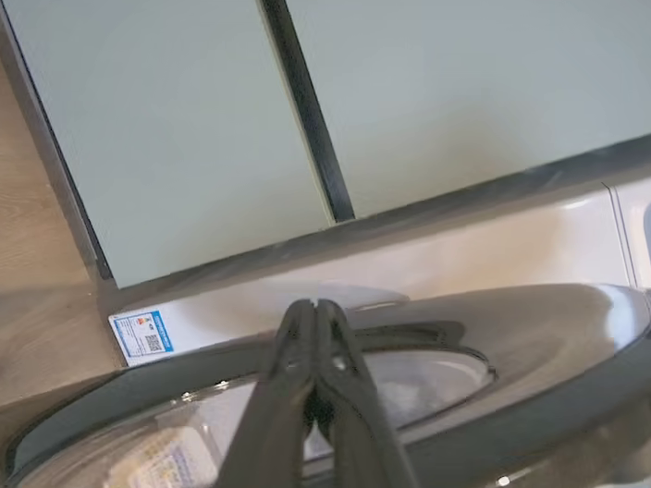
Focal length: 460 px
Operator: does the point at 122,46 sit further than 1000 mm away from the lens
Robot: No
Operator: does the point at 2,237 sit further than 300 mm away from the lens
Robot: Yes
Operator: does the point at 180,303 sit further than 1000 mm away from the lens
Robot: No
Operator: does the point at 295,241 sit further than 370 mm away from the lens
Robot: Yes
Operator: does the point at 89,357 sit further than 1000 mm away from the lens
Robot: No
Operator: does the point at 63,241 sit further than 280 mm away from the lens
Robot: Yes
